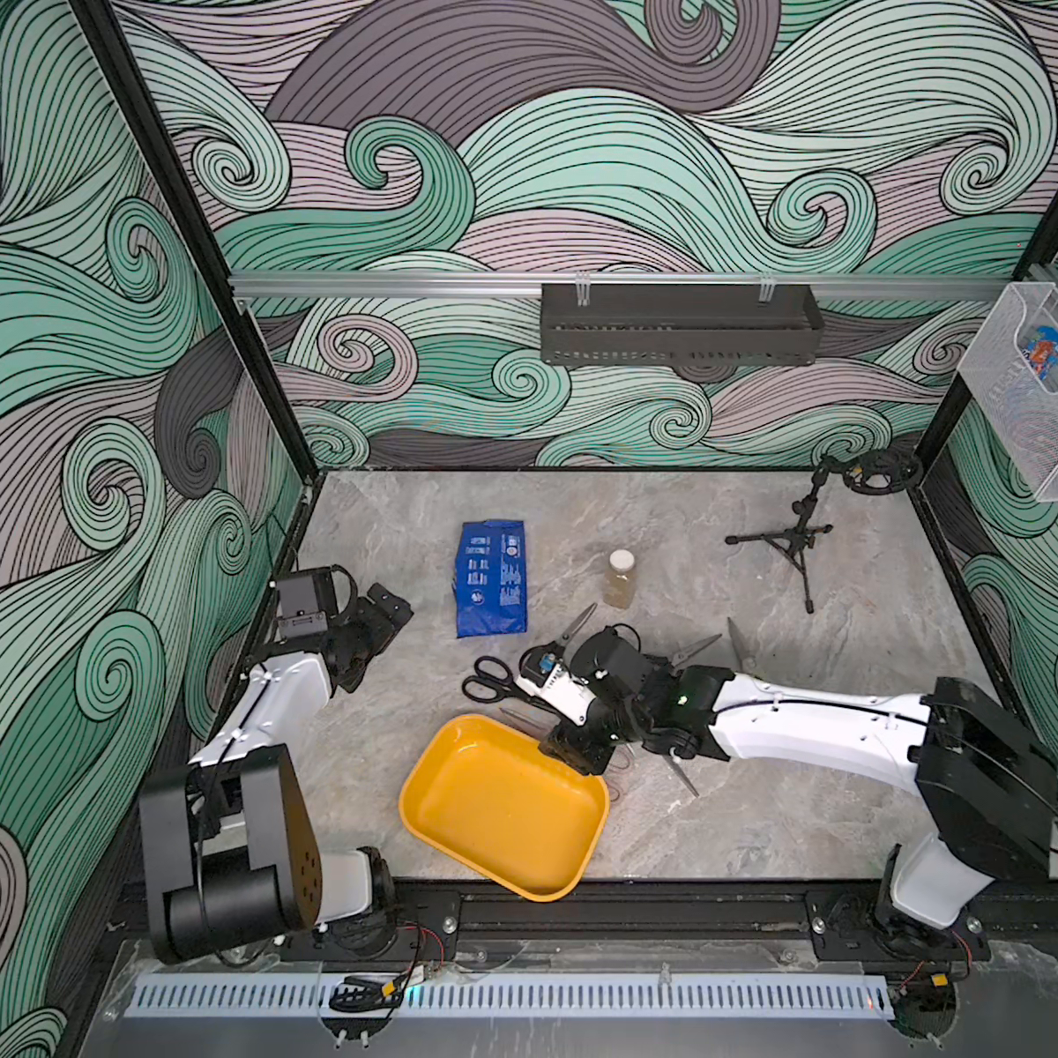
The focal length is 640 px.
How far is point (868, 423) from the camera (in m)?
1.210
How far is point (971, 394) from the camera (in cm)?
95.1
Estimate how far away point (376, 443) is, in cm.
123.6
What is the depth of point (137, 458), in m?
0.808
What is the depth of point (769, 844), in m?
0.812
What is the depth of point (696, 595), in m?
1.053
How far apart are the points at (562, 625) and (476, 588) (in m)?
0.149
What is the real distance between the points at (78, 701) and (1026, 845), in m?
0.904
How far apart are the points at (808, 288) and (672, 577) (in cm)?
49.1
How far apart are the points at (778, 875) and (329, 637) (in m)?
0.606
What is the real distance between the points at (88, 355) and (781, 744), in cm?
84.5
